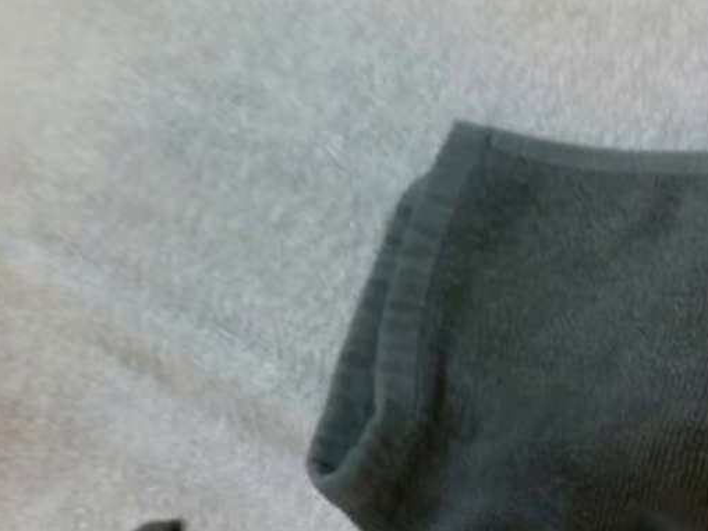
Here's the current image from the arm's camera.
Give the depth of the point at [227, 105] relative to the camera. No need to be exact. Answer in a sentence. I'd say 37 cm.
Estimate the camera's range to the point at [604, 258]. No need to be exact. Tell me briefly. Looks like 30 cm.
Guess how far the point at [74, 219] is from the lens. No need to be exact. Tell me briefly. Looks like 40 cm.
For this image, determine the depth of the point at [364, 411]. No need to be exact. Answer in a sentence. The camera is 33 cm from the point at [364, 411].
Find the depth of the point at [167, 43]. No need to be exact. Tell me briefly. Close to 39 cm.
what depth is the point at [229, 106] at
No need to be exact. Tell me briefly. Maybe 37 cm.
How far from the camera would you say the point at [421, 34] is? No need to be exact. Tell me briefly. Looks like 34 cm.
